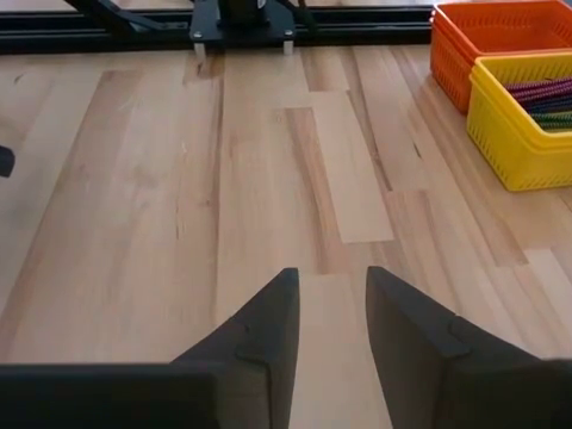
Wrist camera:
Measured from the camera, the spot at pixel x=223, y=261 is 28 cm away.
The depth of the spot at pixel x=180, y=69 is 45 cm.
In the depth comparison of the spot at pixel x=365, y=381 and the spot at pixel x=103, y=256, the closer one is the spot at pixel x=365, y=381.
The distance between the camera and the spot at pixel x=515, y=217 comes out to 31 cm.
The distance between the lens and the spot at pixel x=348, y=25 is 49 cm.
The spot at pixel x=546, y=252 has a depth from the camera of 29 cm.
In the real scene, the spot at pixel x=365, y=381 and the spot at pixel x=180, y=69 are separated by 39 cm, point to point.
In the real scene, the spot at pixel x=103, y=256 and the spot at pixel x=515, y=217 are separated by 32 cm, point to point.
